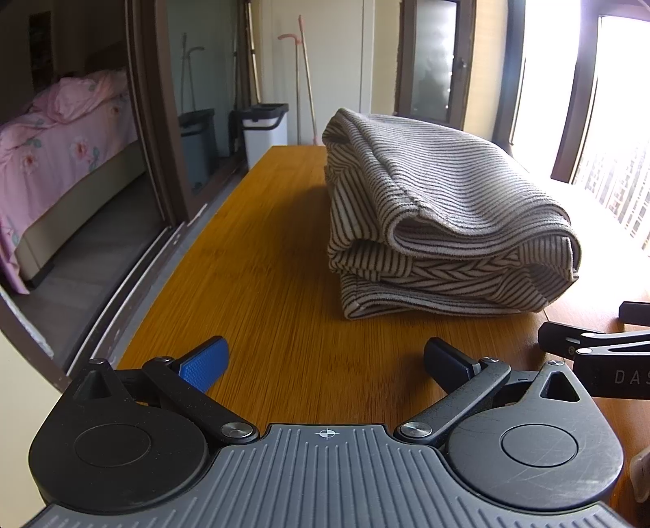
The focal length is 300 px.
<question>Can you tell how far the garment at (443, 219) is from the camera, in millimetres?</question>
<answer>135 millimetres.</answer>
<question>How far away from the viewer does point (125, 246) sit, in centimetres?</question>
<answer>109.2 centimetres.</answer>
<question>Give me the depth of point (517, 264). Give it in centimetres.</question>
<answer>14.6 centimetres.</answer>
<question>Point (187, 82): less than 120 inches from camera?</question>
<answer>Yes.</answer>
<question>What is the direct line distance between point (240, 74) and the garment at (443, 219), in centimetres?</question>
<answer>185.8 centimetres.</answer>
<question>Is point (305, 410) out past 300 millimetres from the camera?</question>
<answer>No.</answer>
